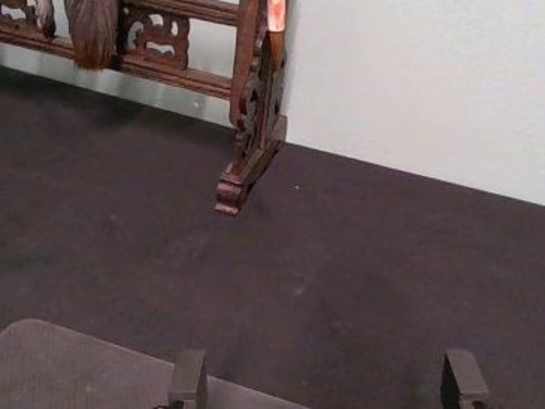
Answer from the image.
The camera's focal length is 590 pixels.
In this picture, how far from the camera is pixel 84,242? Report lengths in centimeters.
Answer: 30.9
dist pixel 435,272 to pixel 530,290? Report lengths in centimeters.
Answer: 5.1
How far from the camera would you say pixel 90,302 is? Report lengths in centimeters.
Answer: 27.5
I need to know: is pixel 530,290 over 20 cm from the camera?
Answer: yep
